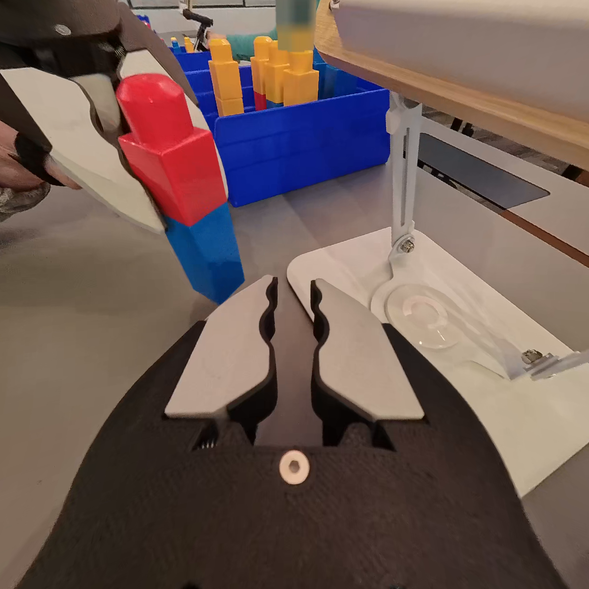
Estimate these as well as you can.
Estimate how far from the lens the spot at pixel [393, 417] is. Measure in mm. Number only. 64
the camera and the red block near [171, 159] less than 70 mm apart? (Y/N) N
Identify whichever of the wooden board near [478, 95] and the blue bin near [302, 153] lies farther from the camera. blue bin
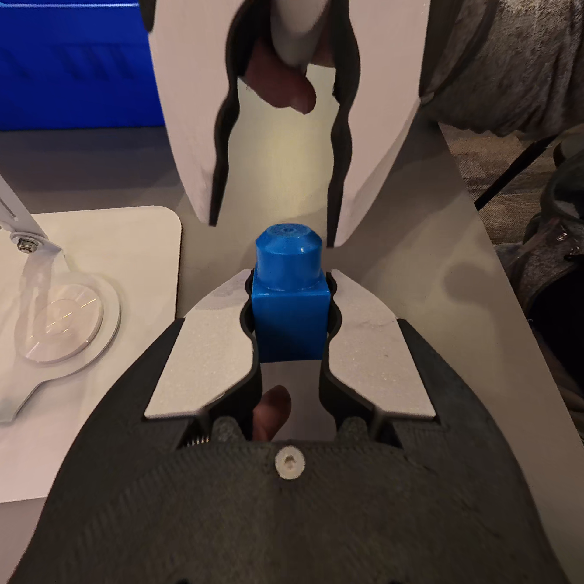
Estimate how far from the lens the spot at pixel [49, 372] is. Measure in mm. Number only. 178
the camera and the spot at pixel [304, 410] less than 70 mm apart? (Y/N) N
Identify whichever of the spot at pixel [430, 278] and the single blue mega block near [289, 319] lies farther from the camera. spot at pixel [430, 278]
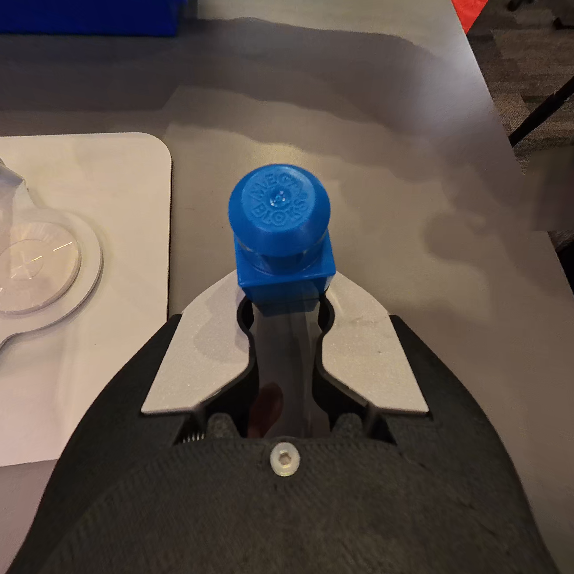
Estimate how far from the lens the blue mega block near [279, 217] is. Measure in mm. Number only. 59
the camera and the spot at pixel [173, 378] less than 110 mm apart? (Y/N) Y
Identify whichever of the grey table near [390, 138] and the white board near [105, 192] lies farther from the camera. grey table
